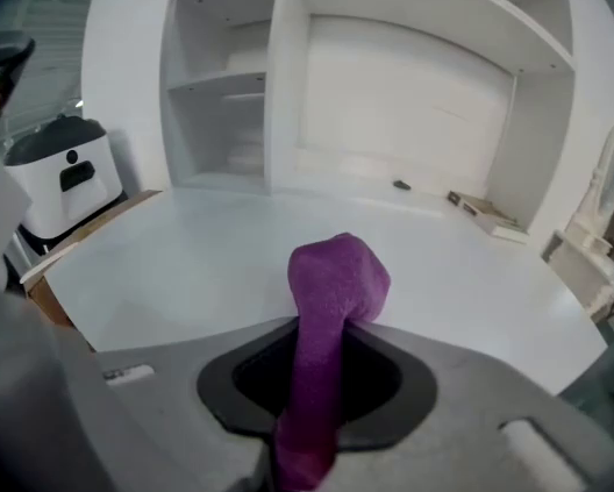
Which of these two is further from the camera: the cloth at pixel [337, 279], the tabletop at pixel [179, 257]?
The tabletop.
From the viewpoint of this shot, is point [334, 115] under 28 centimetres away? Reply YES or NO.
NO.
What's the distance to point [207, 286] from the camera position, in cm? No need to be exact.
Roughly 18 centimetres.
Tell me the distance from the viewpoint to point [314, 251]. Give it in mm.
Roughly 110 millimetres.
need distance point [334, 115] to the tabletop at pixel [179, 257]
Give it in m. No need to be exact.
Roughly 0.52 metres.
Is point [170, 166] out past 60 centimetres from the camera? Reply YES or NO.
NO.
